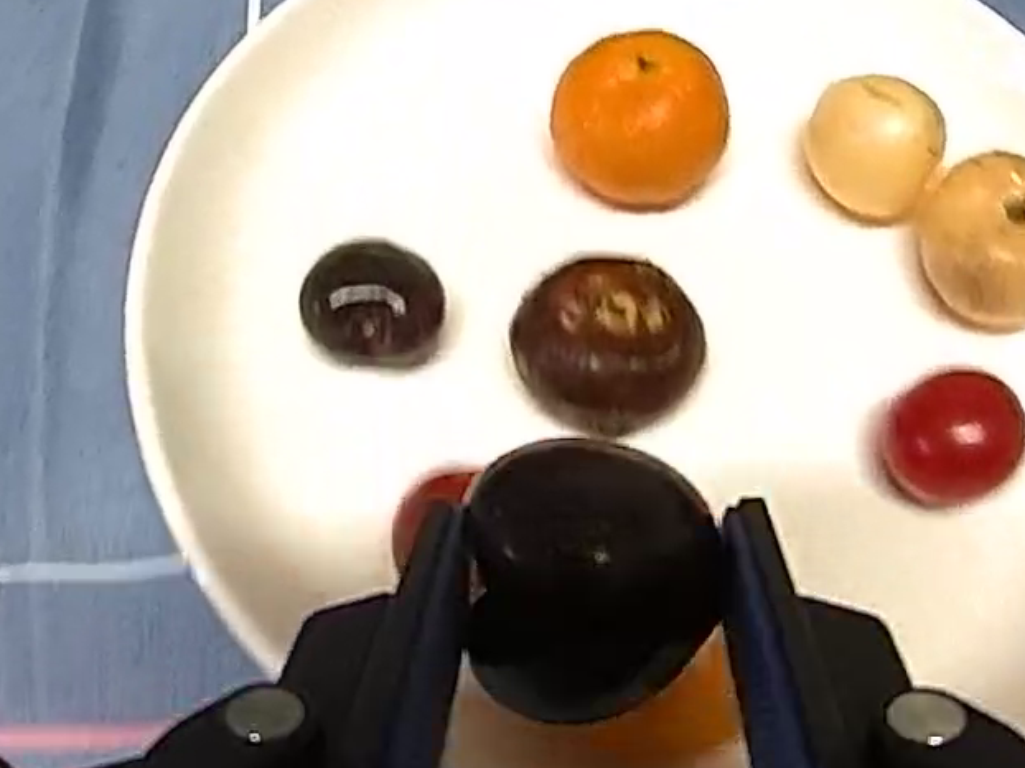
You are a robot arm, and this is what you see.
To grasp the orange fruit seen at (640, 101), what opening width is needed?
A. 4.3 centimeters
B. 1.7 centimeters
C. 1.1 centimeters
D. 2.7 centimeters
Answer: A
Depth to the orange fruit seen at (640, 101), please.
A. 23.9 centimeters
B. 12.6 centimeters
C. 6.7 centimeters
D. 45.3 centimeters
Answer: A
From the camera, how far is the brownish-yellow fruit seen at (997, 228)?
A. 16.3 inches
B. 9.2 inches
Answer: B
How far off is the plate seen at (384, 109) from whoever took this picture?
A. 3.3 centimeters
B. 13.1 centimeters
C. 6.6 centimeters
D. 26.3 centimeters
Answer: D
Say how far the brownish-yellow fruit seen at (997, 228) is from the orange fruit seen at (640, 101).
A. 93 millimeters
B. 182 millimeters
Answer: A
